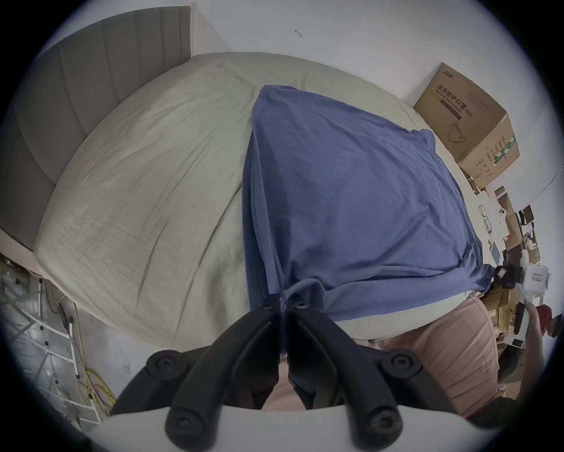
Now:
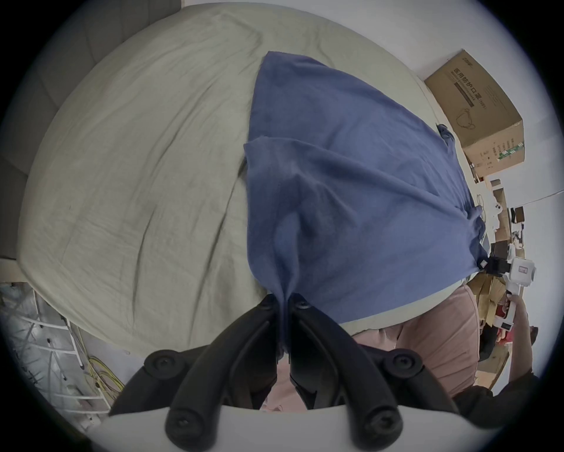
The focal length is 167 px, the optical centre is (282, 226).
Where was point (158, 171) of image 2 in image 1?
[173, 197]
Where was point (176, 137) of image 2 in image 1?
[187, 175]
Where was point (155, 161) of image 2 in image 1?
[171, 190]
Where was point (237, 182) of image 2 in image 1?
[227, 206]
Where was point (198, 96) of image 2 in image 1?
[203, 145]
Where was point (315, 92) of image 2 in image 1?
[292, 136]
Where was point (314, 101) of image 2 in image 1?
[291, 144]
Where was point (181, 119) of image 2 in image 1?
[191, 162]
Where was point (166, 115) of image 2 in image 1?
[181, 158]
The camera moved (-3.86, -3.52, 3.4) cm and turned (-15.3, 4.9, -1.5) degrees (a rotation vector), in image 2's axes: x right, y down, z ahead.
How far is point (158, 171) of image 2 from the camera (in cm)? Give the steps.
Same point in image 1: (173, 197)
Lens distortion: too large to triangulate
Depth ≈ 11.2 cm
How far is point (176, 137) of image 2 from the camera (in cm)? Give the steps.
Same point in image 1: (187, 175)
Lens distortion: too large to triangulate
Depth ≈ 11.9 cm
